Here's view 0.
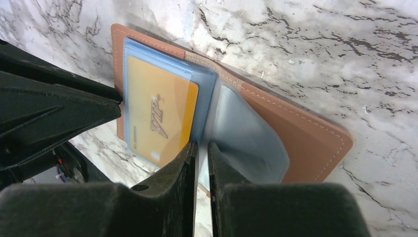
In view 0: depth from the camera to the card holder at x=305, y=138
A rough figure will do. approximately 11 centimetres
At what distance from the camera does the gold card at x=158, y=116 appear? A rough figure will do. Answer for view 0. approximately 16 centimetres
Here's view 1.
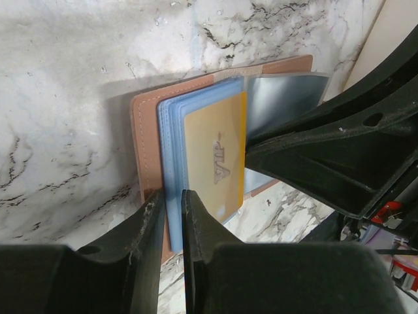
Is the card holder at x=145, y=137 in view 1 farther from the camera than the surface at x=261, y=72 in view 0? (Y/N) Y
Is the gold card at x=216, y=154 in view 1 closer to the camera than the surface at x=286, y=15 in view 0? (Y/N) N
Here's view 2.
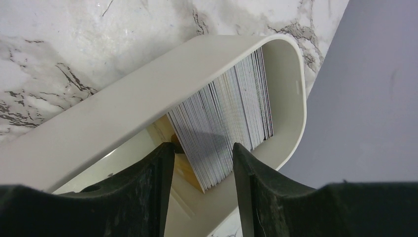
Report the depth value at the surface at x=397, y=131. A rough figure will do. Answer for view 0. approximately 9 centimetres
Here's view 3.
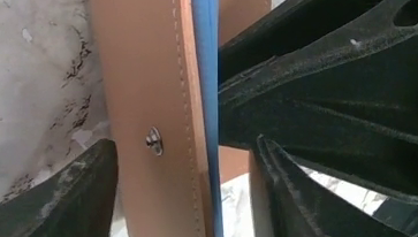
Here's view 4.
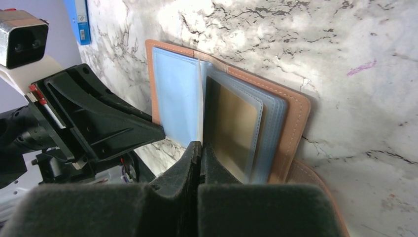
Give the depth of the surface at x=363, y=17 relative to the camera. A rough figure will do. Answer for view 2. approximately 31 centimetres
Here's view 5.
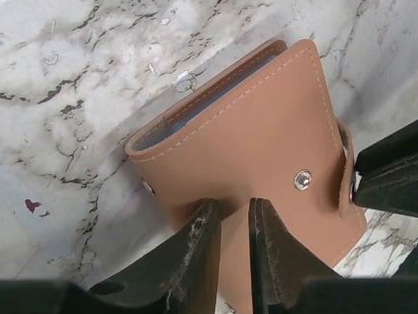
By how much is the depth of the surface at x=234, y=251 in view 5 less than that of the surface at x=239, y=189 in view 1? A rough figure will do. 4 centimetres
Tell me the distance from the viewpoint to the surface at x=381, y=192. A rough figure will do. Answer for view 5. approximately 16 centimetres
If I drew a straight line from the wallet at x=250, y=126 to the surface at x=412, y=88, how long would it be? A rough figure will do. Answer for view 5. approximately 14 centimetres
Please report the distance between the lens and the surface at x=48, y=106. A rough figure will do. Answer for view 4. approximately 21 centimetres
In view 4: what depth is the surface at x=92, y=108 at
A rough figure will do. approximately 21 centimetres
